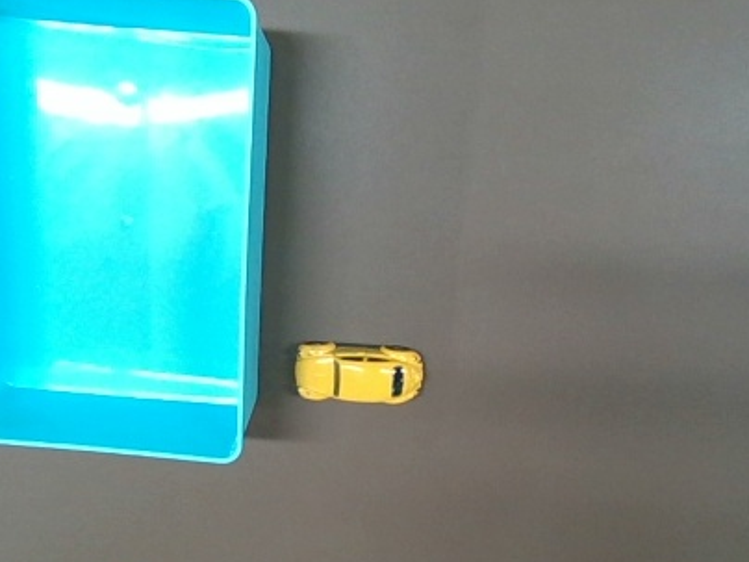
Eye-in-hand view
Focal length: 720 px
How long is the small yellow car at (349, 373) in reality (meters)?
0.106m.

Quick check: width of the small yellow car at (349, 373) (meters)?
0.046m.

Quick check: how far is the small yellow car at (349, 373) from the turquoise bin at (80, 123) (meters)?
0.290m.

